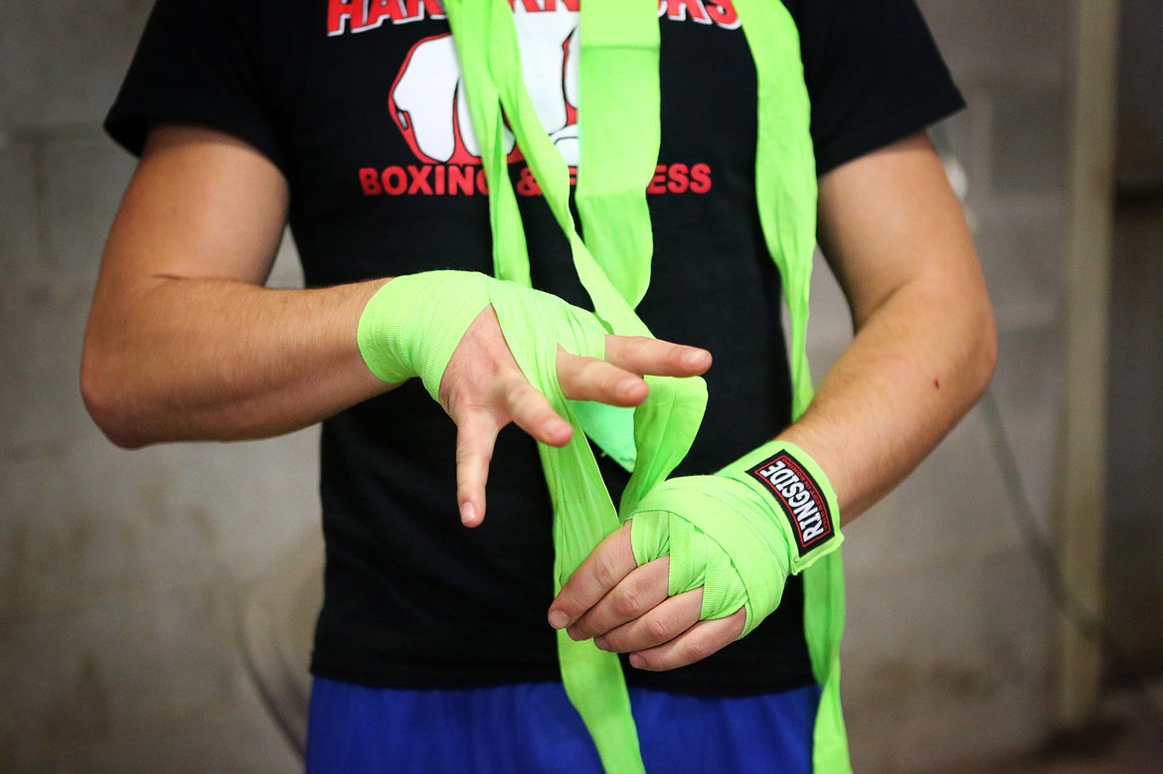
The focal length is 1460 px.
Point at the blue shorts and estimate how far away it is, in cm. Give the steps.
Pixel: (548, 730)
Edge pixels: (310, 730), (809, 733)
Apparent span = √((809 - 310)² + (733 - 730)²) = 499 px
Physical span ≈ 36.0 cm
Depth = focal length × physical span / apparent span = 1460 × 36.0 / 499 = 105.3 cm
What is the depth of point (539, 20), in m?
1.067
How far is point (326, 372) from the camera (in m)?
0.960
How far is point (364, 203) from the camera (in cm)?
105.4
